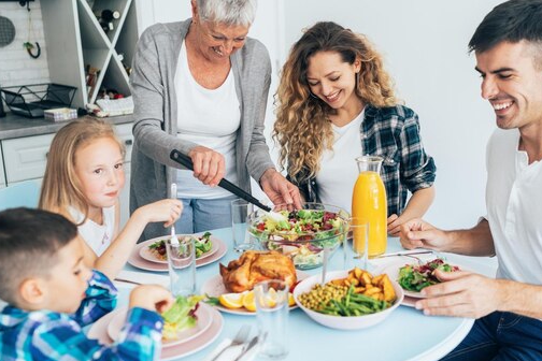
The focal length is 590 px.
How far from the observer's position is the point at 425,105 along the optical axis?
11.5 ft

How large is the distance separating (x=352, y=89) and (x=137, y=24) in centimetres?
187

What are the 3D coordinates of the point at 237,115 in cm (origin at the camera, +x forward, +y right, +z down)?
(227, -13, -25)

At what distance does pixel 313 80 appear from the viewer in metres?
2.08

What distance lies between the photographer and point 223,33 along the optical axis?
1990 mm

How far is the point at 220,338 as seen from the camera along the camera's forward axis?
1.25m

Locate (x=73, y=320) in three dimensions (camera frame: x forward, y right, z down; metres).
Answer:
(1.20, -0.40, 0.28)

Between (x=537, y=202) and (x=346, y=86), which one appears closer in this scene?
(x=537, y=202)

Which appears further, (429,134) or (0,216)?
(429,134)

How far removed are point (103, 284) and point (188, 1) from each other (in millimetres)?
2998

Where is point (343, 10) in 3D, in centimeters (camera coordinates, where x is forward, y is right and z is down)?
(386, 47, -111)

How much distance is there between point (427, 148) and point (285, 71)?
5.48ft

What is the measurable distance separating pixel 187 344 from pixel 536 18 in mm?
1142

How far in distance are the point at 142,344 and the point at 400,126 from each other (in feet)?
4.50

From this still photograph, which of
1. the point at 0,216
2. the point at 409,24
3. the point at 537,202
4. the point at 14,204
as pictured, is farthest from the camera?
the point at 409,24

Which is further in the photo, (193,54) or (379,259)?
(193,54)

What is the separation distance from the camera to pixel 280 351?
118 cm

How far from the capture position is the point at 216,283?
1.50 meters

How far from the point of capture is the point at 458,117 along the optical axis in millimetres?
3364

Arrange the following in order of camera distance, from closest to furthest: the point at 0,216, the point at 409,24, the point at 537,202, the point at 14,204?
the point at 0,216, the point at 537,202, the point at 14,204, the point at 409,24

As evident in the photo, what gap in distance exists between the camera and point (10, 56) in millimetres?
3618

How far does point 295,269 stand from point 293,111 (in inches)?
32.4

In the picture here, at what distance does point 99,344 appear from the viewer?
1115mm
